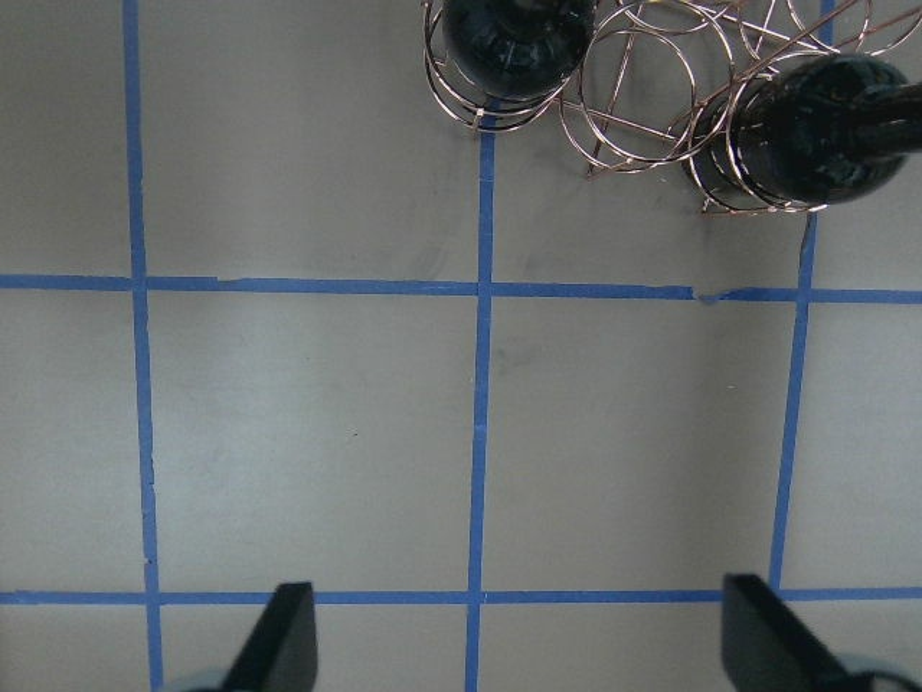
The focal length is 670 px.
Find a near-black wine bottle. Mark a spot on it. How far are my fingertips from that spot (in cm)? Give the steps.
Where the fingertips would meet: at (514, 592), depth: about 16.0 cm
Near-black wine bottle: at (516, 49), depth: about 29.2 cm
Forward = object depth - fingertip depth = 29.2 - 16.0 = 13.2 cm
Right of the fingertips: about 1.0 cm
Down from the fingertips: about -18.8 cm
Distance = sqrt(forward^2 + right^2 + down^2) = sqrt(13.2^2 + 1.0^2 + (-18.8)^2) = 23.0 cm
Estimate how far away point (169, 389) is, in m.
0.479
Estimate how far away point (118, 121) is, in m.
0.450
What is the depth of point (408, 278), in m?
0.476
